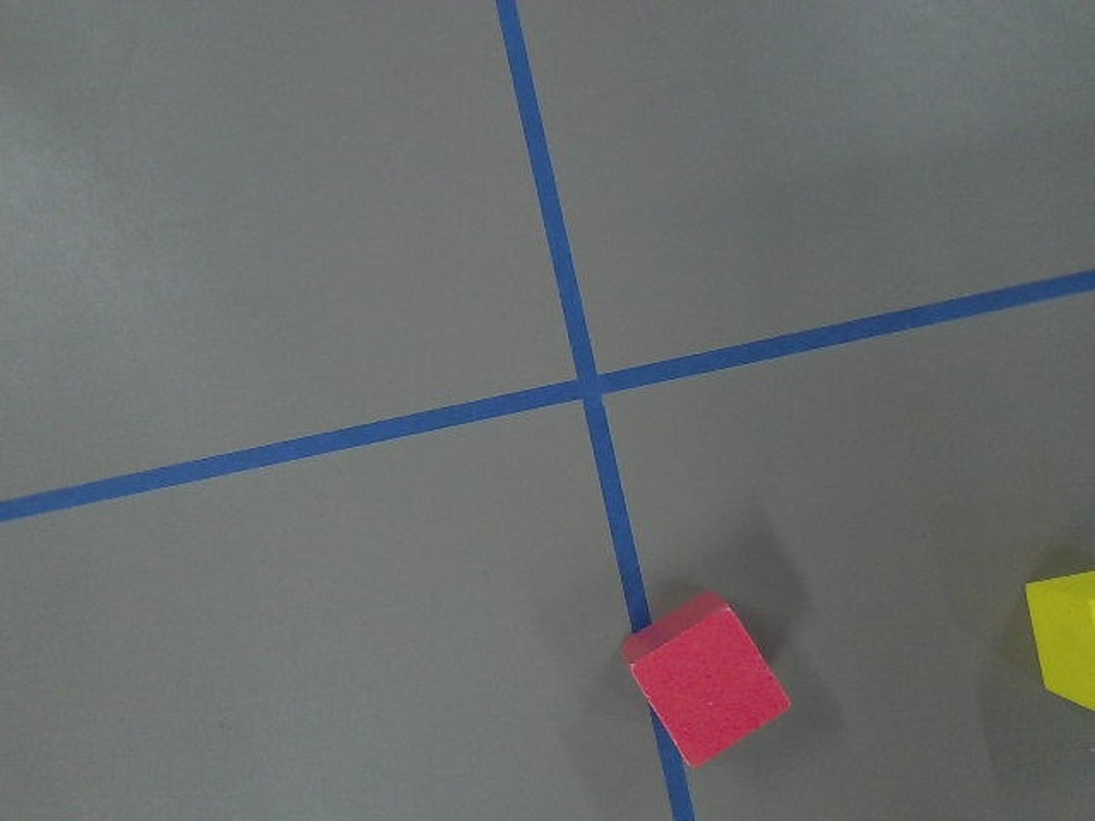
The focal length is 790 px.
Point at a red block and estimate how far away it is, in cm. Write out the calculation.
Position in the image: (702, 674)
Edge pixels: (666, 616), (741, 737)
Size in the image = sqrt((741 - 666)^2 + (737 - 616)^2) = 142 px
Actual size ≈ 6.0 cm
Distance = focal length * actual size / size in the image = 790 * 6.0 / 142 = 33.4 cm
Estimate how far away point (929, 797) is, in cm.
38.1
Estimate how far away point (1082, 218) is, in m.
0.40
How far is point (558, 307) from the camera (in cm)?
39.5
